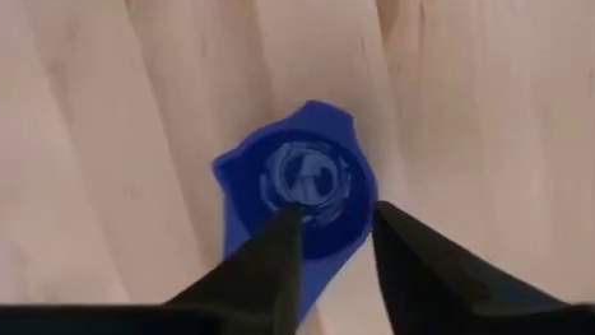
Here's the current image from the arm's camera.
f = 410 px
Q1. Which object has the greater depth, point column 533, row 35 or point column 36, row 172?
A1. Point column 36, row 172

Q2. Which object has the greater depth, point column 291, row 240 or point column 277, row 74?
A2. Point column 277, row 74

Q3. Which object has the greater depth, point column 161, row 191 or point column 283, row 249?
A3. Point column 161, row 191

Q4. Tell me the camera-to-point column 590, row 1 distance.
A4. 0.122 m

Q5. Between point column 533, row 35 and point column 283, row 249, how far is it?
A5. 0.109 m

